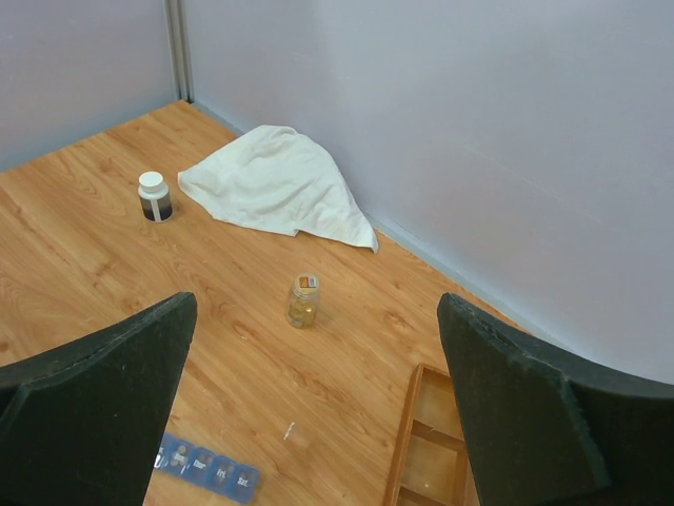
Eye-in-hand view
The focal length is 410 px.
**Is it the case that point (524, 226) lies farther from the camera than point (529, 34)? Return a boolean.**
True

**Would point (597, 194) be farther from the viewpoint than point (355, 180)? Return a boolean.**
False

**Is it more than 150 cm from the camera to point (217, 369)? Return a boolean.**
False

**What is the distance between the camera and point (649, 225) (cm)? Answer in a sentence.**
Looking through the camera, point (649, 225) is about 56 cm away.

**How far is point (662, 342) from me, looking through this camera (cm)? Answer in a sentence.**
Relative to the camera, point (662, 342) sits at a depth of 63 cm.

